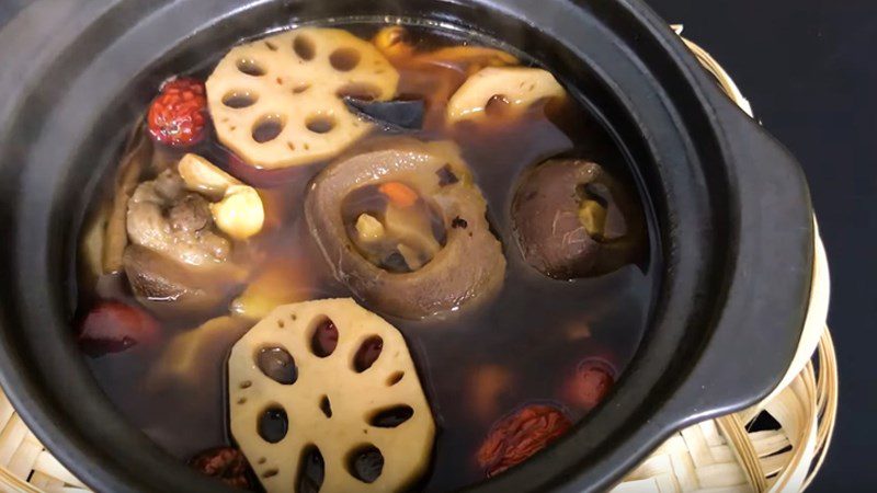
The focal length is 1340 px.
Say which is physically larger, the red date at <521, 437> or the pot handle. Tell me briefly.
The pot handle is the larger one.
Estimate the distance from the camera to the pot handle. Round it. Tell me briefly.
Maybe 16 in.
distance from camera to the shiitake mushroom cap? Round it. Tell me briefly.
Around 18 in.
